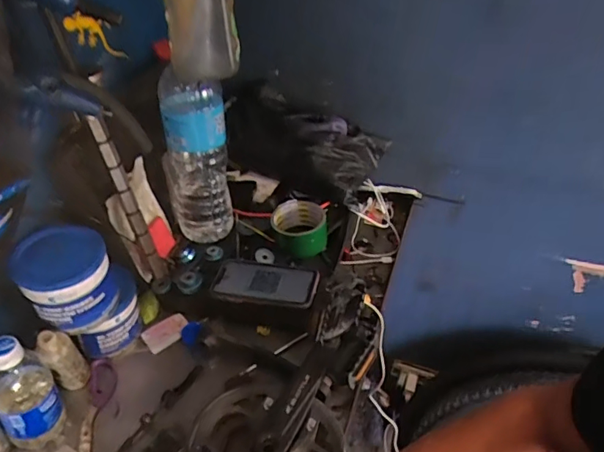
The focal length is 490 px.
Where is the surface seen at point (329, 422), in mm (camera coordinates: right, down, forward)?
(34, 239, 591)

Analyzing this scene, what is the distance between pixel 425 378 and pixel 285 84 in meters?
0.84

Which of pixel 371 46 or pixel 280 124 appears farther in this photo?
pixel 280 124

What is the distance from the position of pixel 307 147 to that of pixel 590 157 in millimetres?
470

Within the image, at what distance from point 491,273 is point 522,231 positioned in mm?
127

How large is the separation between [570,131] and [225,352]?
63.1 centimetres

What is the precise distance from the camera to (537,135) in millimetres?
771

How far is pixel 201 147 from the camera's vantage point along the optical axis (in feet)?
2.30

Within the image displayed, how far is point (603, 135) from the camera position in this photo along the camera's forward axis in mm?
765

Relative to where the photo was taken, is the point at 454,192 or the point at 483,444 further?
the point at 454,192

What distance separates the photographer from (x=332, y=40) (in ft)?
2.40

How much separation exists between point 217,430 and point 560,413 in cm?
36.2

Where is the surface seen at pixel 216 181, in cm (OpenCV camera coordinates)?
(-13.6, -7.1, 78.1)

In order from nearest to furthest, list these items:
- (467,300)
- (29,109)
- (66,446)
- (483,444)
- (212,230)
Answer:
(483,444), (29,109), (66,446), (212,230), (467,300)

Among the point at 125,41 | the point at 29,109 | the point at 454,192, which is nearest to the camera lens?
the point at 29,109

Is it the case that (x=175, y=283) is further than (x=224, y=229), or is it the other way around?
(x=224, y=229)

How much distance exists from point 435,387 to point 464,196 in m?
0.54

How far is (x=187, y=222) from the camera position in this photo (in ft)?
2.55

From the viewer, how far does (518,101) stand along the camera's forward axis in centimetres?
69.7

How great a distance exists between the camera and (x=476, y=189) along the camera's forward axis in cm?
91.6

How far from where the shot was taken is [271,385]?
612 millimetres

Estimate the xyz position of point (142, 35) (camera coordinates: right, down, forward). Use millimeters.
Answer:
(-209, -251, 640)

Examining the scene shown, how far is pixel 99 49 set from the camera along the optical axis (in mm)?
661
